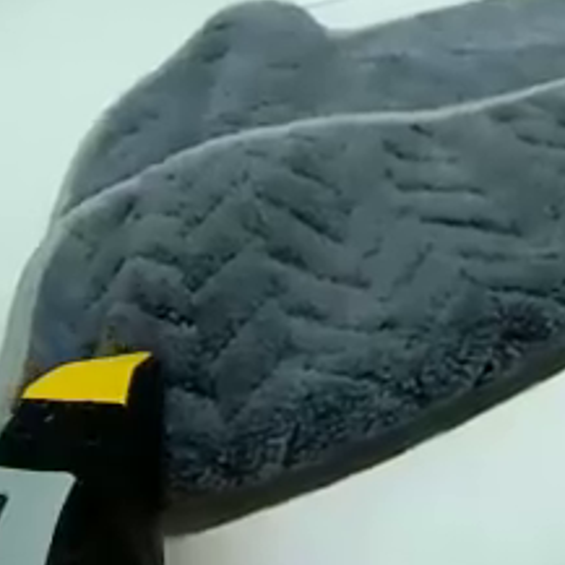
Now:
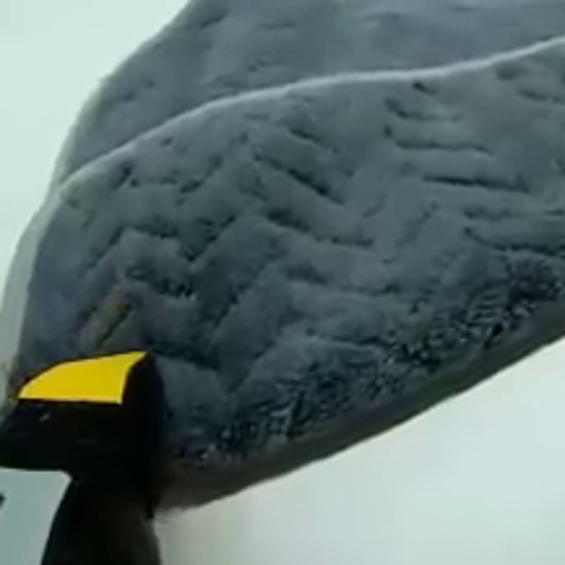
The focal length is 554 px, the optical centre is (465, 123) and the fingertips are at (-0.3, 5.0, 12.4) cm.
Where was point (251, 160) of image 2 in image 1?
[252, 197]
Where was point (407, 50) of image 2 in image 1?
[404, 92]
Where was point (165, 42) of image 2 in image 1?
[167, 76]
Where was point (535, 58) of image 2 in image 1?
[530, 101]
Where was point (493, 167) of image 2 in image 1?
[487, 210]
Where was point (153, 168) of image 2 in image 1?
[156, 201]
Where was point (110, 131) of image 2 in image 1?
[114, 163]
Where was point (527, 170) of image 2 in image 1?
[521, 214]
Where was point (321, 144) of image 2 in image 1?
[322, 183]
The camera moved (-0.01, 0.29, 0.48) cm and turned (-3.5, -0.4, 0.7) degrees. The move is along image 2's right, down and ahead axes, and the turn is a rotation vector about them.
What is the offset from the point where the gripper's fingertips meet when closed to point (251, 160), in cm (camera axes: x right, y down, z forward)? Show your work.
In image 1: (252, 197)
Lens distortion: too large to triangulate
Depth ≈ 15.8 cm
Right of the camera ≈ -6.5 cm
Down from the camera ≈ 1.1 cm
Offset = (right, down, depth) - fingertips = (-6.5, 1.1, 15.8) - (-0.3, 5.0, 12.4) = (-6.2, -3.9, 3.4) cm
Would the fingertips close on that exact spot? no
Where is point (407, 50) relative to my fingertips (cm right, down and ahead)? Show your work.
In image 1: (404, 92)
Lens distortion: small
Without the rotation = (404, 92) rotated by (3.5, 0.4, -0.7) degrees = (407, 59)
Disparity in y = 59 - 50 = 9 px, too small to triangulate
Depth ≈ 23.5 cm
Right of the camera = (x - centre x) · depth / focal length = (407 - 465) · 23.5 / 554 = -2.5 cm
Down from the camera = (y - centre y) · depth / focal length = (50 - 123) · 23.5 / 554 = -3.1 cm
Offset = (right, down, depth) - fingertips = (-2.5, -3.1, 23.5) - (-0.3, 5.0, 12.4) = (-2.2, -8.1, 11.1) cm
Would the fingertips close on that exact spot? no
